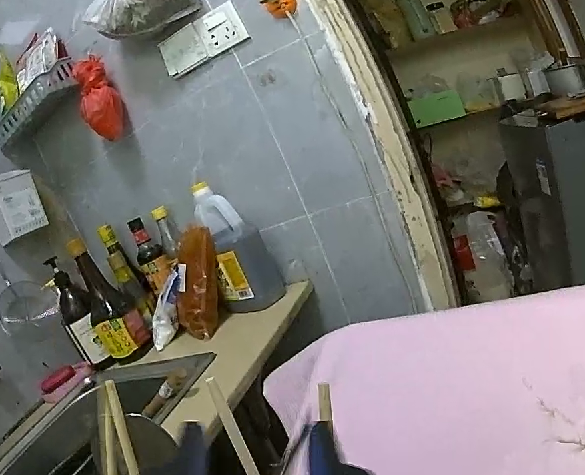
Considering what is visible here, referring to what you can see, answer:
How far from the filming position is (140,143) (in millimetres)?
803

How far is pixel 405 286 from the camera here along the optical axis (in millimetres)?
736

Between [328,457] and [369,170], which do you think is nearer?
[328,457]

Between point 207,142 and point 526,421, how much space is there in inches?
26.94

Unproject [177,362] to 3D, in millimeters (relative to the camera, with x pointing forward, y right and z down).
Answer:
(632, -189, 203)

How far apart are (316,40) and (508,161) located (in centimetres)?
101.3

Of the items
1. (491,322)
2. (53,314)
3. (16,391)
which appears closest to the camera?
(491,322)

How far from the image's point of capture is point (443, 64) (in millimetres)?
1753

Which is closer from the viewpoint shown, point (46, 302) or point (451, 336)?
point (451, 336)

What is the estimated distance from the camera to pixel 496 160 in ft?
5.786

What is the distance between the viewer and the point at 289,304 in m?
0.707

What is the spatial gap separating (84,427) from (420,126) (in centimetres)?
164.6

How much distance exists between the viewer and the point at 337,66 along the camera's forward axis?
0.649m

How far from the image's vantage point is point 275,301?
0.739 metres

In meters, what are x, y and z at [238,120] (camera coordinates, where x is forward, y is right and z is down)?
(0.729, -0.094, -0.217)

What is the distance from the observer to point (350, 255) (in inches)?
29.49

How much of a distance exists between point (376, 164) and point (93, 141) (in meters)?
0.611

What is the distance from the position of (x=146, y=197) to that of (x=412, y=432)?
2.370ft

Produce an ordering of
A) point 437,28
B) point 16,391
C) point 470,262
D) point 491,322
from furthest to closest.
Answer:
point 437,28 > point 470,262 > point 16,391 > point 491,322

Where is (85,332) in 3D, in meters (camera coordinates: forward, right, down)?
(0.736, -0.417, 0.179)

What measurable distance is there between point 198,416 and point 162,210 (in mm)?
473

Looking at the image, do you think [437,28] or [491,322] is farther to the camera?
[437,28]

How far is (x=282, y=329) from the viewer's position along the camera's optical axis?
643mm
